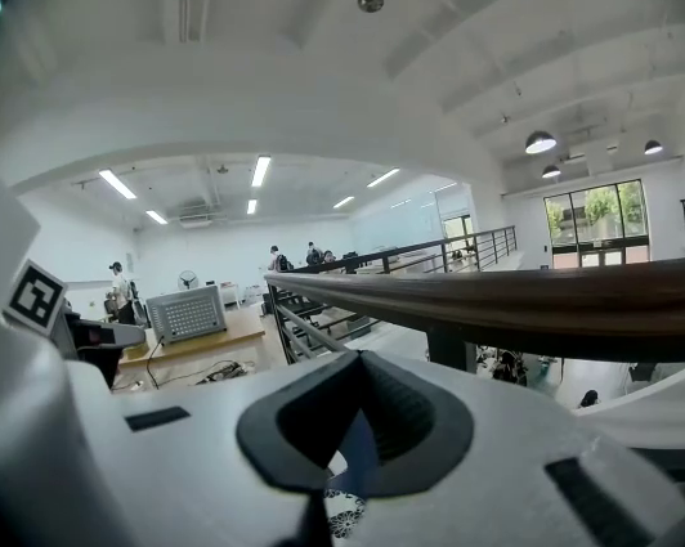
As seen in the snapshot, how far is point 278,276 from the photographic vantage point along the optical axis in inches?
42.93

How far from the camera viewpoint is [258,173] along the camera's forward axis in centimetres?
318.7

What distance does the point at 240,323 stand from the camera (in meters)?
1.183

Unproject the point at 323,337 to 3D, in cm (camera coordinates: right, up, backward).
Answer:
(-7.0, -23.8, -70.7)

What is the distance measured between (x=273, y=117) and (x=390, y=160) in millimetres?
1467

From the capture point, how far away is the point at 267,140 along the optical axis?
144.1 cm

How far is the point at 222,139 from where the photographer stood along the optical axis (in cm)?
125.7

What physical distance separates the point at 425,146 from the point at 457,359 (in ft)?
10.471

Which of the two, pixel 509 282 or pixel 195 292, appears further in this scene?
pixel 195 292

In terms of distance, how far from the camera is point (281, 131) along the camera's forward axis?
148.7 cm

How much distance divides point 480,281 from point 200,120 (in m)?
2.057

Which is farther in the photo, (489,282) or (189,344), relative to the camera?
(189,344)

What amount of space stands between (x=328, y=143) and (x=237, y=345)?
1935 millimetres

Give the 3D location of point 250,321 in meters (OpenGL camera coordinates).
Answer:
(-0.600, -0.314, -1.211)

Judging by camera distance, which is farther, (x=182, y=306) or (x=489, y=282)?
(x=182, y=306)

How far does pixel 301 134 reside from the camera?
158.8 centimetres

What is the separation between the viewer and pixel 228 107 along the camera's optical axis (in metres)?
1.217

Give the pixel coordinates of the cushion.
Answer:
[354, 453]
